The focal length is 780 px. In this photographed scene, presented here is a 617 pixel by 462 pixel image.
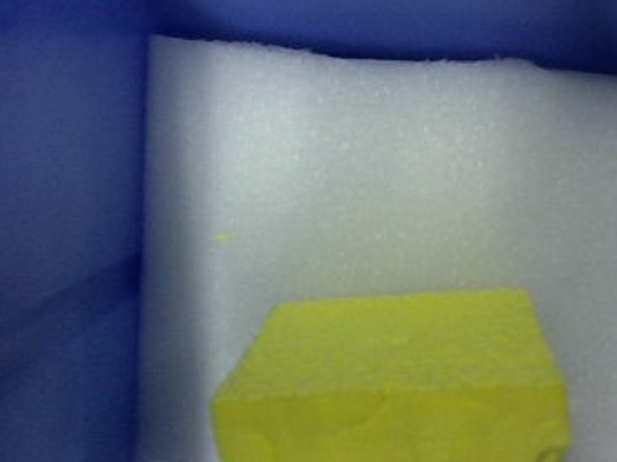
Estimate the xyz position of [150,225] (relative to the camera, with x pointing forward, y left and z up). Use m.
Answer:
(0.189, 0.038, 0.001)

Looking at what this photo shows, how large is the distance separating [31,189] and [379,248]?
0.08 metres

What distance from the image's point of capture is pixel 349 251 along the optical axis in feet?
0.60

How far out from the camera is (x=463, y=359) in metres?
0.14

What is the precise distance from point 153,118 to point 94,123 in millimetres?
22

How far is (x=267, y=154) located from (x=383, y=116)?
29 mm

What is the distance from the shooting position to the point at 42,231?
0.15 metres

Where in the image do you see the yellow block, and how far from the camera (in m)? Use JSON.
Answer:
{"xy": [391, 456], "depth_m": 0.132}

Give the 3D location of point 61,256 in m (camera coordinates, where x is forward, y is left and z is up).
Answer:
(0.160, 0.050, -0.005)

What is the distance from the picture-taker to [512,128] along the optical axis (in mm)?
174

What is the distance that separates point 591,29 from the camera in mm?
166

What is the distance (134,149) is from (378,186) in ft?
0.19

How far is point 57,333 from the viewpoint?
162 mm

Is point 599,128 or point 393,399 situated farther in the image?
point 599,128

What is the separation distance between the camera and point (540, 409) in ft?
0.42

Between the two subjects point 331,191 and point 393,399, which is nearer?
point 393,399

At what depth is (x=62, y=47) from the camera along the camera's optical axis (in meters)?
0.15
